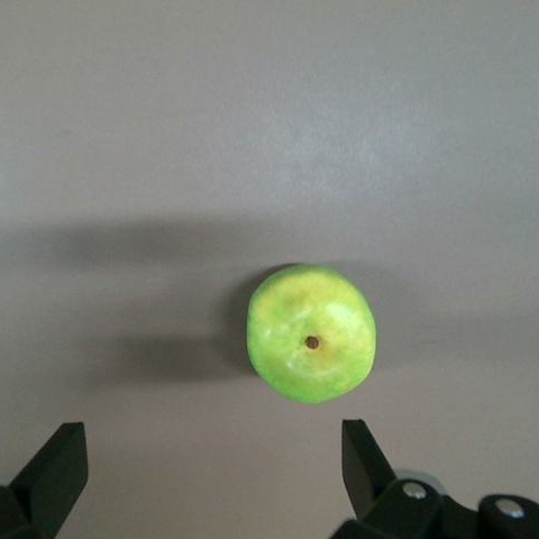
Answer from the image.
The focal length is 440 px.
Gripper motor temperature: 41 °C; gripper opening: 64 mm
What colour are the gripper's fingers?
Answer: The gripper's fingers are black.
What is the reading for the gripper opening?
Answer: The gripper opening reads 64 mm.
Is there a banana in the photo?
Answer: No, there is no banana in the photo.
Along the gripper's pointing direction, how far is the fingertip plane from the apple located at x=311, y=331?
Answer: 3.0 inches
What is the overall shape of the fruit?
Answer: Roughly round
